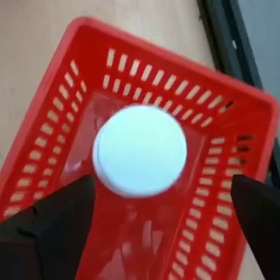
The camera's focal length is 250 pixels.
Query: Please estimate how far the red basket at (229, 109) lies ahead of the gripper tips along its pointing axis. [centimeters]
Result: 4.2 centimetres
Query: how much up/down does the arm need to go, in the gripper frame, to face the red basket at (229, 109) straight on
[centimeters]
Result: up: 2.3 centimetres
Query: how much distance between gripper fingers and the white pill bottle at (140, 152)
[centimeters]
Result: 2.3 centimetres
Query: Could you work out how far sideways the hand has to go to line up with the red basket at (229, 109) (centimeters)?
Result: right: 4.0 centimetres
